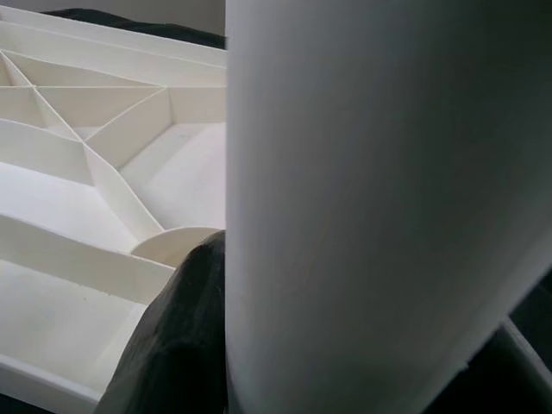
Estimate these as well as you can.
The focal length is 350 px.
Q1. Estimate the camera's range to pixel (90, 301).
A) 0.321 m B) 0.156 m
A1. B)

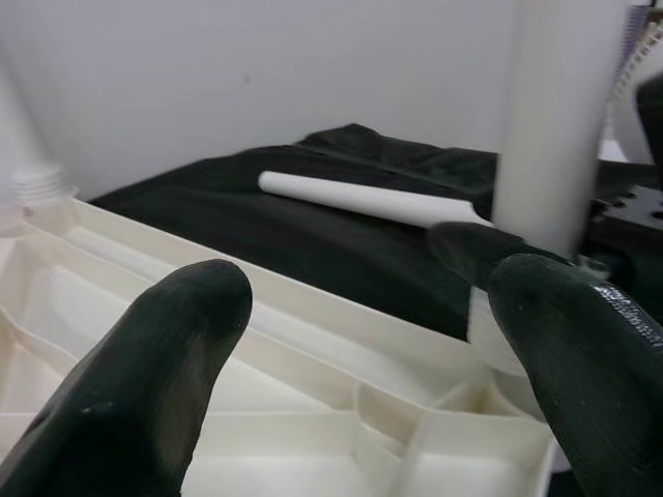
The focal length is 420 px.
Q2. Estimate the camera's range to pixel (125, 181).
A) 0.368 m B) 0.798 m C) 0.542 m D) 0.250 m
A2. C)

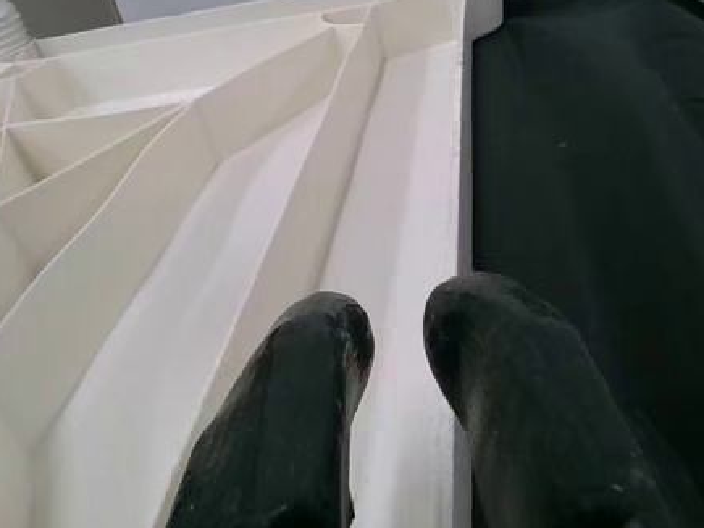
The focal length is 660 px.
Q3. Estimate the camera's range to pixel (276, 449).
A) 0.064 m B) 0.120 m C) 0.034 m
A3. A)

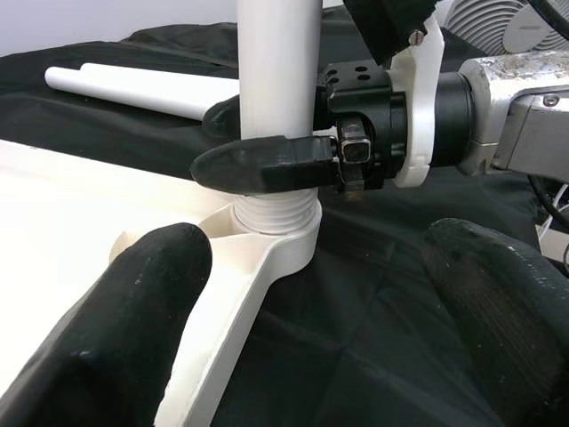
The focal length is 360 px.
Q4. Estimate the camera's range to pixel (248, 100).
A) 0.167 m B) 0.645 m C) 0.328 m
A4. A)

